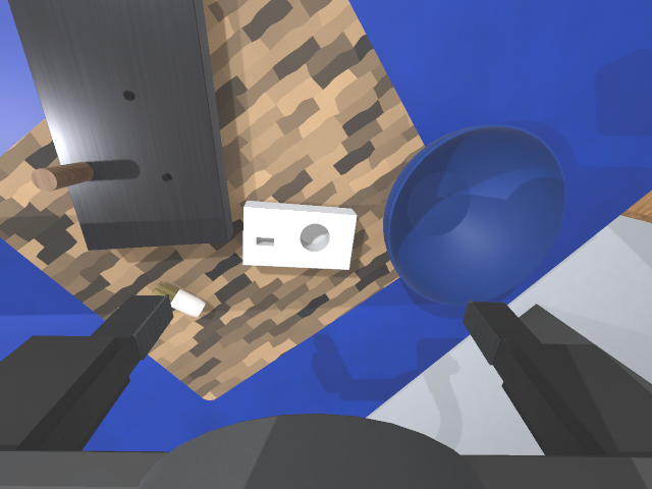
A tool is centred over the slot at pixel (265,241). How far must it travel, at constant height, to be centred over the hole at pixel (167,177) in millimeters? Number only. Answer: 72
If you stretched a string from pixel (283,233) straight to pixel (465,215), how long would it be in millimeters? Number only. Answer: 145
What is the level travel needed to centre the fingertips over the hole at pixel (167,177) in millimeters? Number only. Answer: 88
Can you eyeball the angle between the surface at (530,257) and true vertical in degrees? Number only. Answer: 7
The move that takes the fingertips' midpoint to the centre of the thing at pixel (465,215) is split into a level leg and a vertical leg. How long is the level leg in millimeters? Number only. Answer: 107
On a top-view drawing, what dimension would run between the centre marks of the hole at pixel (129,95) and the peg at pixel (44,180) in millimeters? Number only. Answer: 54
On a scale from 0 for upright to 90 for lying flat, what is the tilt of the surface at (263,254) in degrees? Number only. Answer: 90
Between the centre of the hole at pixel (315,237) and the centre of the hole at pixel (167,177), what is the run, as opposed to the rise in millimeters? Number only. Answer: 101
